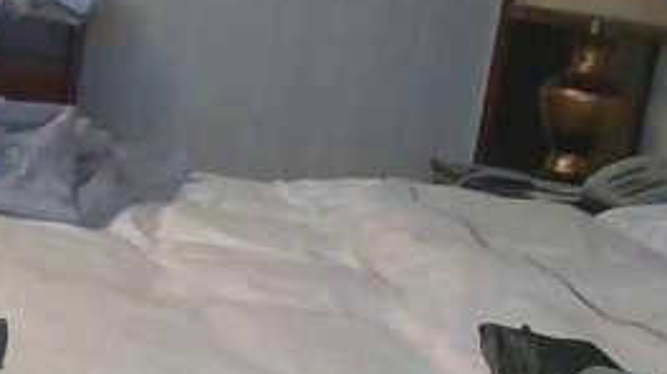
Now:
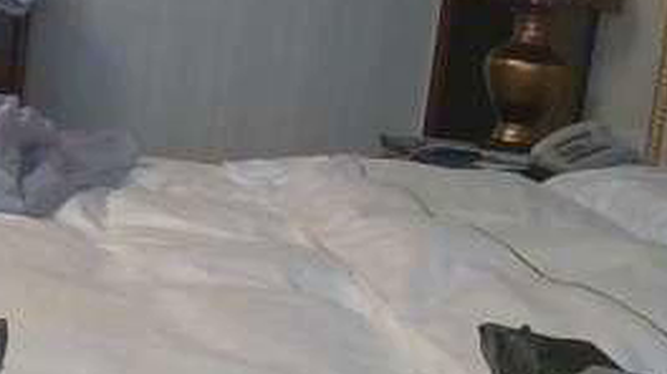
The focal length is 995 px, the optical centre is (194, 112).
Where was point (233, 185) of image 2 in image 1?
[285, 205]
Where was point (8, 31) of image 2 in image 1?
[64, 40]
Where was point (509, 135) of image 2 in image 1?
[562, 165]
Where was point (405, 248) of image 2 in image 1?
[457, 277]
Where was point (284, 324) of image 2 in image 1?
[334, 347]
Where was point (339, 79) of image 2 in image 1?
[391, 101]
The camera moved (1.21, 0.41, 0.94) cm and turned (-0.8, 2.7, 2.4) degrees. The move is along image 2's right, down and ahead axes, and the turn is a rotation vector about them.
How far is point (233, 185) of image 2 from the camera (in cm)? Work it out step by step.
In image 1: (285, 205)
Lens distortion: small
Corrected for the turn = (285, 205) rotated by (0.8, -2.7, -2.4) degrees = (241, 188)
Shift in x = 241 - 233 = 8 px, too small to triangulate
Depth by eye ≈ 173.4 cm
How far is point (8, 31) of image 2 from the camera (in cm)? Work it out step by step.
In image 1: (64, 40)
Lens distortion: small
Corrected for the turn = (64, 40) rotated by (0.8, -2.7, -2.4) degrees = (13, 32)
Shift in x = 13 - 8 = 5 px, too small to triangulate
Depth by eye ≈ 323.2 cm
